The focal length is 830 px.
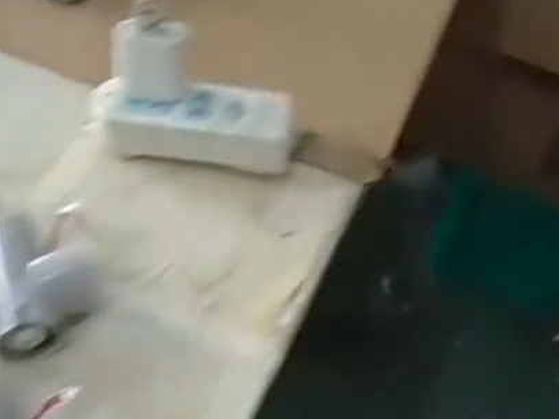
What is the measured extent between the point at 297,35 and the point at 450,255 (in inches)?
32.60

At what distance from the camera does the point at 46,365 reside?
41.6 centimetres

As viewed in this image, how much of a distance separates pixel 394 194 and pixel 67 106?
3.155 feet

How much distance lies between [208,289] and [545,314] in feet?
3.47

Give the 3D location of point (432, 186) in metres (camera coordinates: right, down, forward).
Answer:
(0.262, -0.040, 1.441)

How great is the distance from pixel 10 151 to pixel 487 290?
1064mm

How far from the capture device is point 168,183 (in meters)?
0.52

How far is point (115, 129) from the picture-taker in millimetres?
518

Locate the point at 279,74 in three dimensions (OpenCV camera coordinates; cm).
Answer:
(0.0, -11.0, 67.1)

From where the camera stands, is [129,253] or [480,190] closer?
[129,253]

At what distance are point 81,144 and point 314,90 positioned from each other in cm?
21.0

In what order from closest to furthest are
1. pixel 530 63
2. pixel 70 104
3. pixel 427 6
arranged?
pixel 70 104, pixel 427 6, pixel 530 63

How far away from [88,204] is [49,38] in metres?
0.18

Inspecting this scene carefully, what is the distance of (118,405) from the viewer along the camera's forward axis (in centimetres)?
41.8

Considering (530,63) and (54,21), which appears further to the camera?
(530,63)

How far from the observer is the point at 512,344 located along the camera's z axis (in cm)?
141.7

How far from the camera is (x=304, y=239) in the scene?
501 mm

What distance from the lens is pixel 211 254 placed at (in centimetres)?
48.6

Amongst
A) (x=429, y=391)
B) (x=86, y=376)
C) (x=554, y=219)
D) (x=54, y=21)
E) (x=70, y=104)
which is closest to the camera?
(x=86, y=376)

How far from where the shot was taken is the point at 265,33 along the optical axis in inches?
27.42

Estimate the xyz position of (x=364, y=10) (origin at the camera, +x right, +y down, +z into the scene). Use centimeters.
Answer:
(7.1, -16.8, 69.8)

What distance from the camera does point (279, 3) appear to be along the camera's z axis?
717 millimetres
